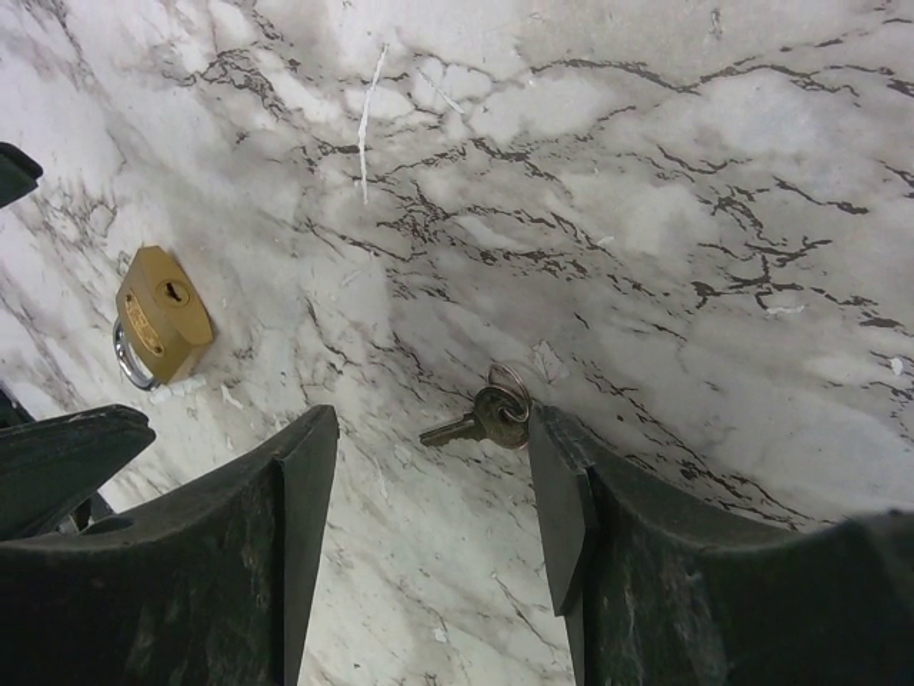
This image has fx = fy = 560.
From the camera's view, does putting your hand on the right side of the brass padlock and pushing move the brass padlock toward the small silver key at column 487, row 420?
No.
Someone named the side of the brass padlock that the small silver key at column 487, row 420 is on and got it right. Which side did they name, left or right?
Right.
